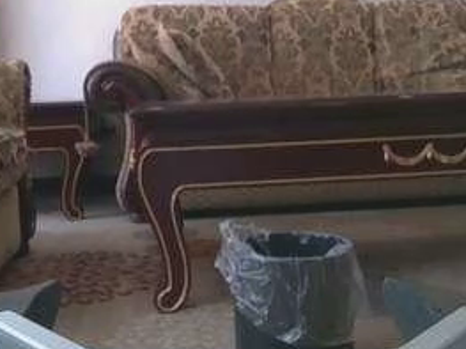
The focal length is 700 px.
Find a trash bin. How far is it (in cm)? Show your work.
Location: (295, 282)
Opposite edges: (229, 286), (362, 286)
Size in pixels = 362 - 229 = 133 px
Actual size: about 23.0 cm
Depth = focal length * actual size / size in pixels = 700 * 23.0 / 133 = 121.1 cm
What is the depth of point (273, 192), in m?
2.867
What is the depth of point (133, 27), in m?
3.446
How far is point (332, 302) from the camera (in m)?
1.186
